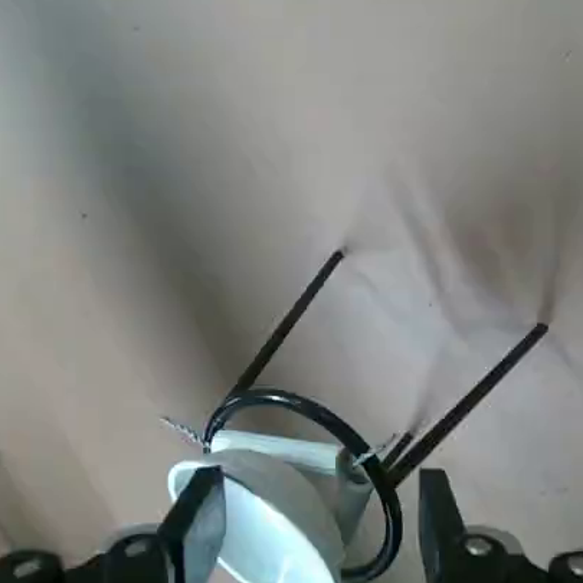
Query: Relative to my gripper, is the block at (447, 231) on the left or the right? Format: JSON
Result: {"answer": null}
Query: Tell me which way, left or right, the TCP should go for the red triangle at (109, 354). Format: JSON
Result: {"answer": null}
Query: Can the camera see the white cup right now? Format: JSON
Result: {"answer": true}
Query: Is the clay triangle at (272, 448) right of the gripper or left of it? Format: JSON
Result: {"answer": "left"}
